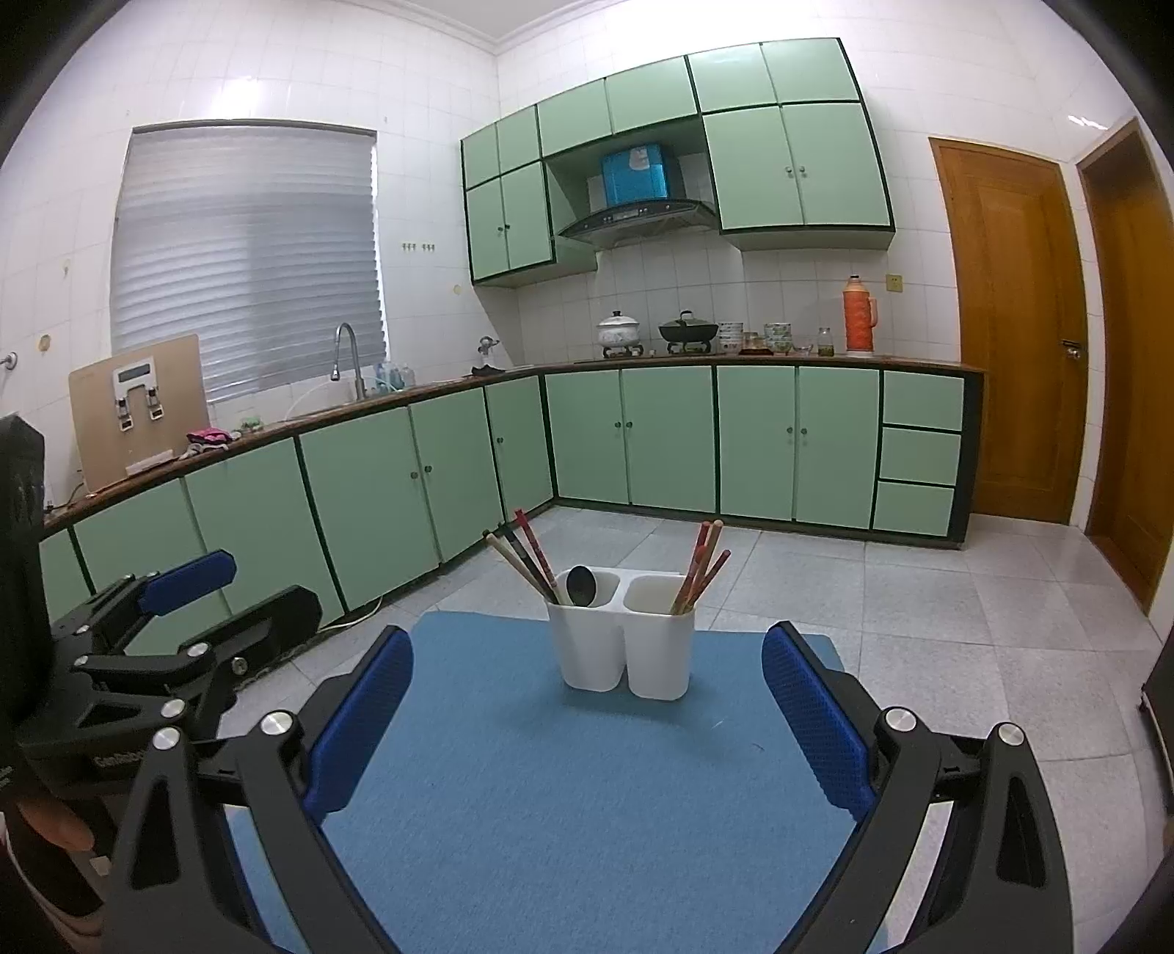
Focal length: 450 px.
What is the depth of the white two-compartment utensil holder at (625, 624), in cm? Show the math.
Actual span ≈ 14.1 cm
Edge pixels: (551, 626), (691, 638)
Span in the image = sqrt((691 - 551)^2 + (638 - 626)^2) = 141 px
Distance from the camera = focal length * actual span / span in the image = 450 * 14.1 / 141 = 45.0 cm
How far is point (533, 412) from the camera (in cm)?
232.6
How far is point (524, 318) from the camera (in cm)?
290.4
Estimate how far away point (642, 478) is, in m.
2.230
